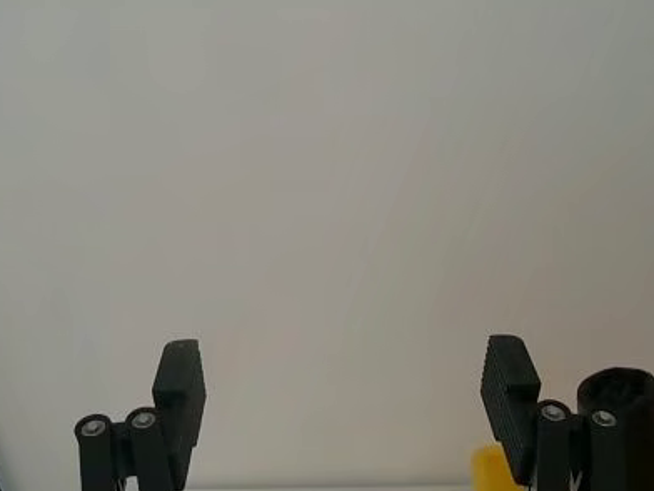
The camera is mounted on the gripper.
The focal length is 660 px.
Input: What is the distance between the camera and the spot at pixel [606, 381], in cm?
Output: 37.3cm from the camera.
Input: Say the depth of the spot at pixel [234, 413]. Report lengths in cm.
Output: It's 51.6cm away.
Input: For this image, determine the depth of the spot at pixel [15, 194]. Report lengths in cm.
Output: The spot at pixel [15, 194] sits about 51.0cm away.
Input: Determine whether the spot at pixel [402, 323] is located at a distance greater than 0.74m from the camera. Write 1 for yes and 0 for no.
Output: 0
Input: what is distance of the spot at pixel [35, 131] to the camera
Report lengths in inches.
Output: I'd say 19.5in.
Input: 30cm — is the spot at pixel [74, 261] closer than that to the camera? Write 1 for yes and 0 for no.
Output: 0
